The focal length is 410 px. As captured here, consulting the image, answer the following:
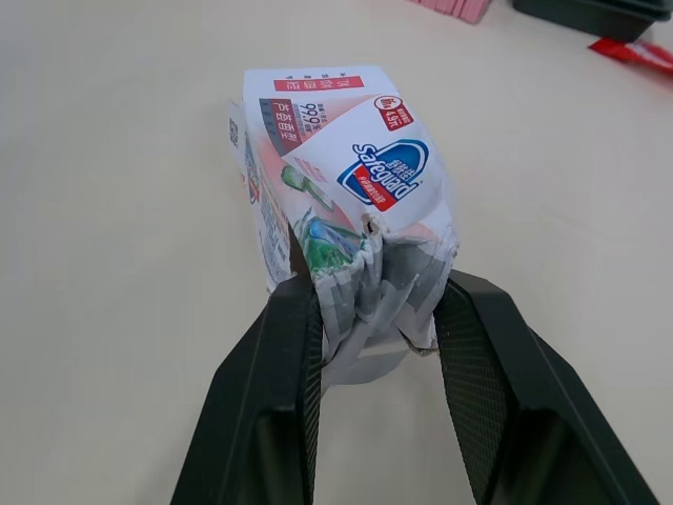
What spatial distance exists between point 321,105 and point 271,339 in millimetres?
92

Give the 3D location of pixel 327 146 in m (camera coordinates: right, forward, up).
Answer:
(-0.004, 0.117, 0.030)

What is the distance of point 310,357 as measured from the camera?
2.62 inches

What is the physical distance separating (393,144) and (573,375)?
0.072 meters

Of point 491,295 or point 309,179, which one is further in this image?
point 309,179

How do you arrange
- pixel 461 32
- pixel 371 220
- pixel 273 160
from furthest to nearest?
pixel 461 32 > pixel 273 160 > pixel 371 220

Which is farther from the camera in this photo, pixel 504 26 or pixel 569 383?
pixel 504 26

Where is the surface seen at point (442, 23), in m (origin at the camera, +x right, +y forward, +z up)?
(0.090, 0.363, 0.204)

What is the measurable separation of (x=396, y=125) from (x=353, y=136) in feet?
0.044

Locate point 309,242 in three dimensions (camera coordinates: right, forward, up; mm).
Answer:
(-7, 88, 2)

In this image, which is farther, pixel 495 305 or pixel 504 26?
pixel 504 26

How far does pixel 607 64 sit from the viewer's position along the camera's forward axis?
1.145ft

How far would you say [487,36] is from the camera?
358 millimetres

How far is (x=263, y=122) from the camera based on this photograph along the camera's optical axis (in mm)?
130

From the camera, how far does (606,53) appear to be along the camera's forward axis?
360 mm

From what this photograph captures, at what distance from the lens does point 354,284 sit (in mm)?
82

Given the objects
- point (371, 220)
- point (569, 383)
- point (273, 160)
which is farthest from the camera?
point (273, 160)

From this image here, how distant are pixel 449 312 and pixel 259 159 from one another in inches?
2.89

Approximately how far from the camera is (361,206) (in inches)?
3.66

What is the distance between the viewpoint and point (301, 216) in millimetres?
98

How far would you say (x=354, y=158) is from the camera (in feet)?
0.359

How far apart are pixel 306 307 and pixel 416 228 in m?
0.028

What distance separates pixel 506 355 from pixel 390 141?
0.069 meters
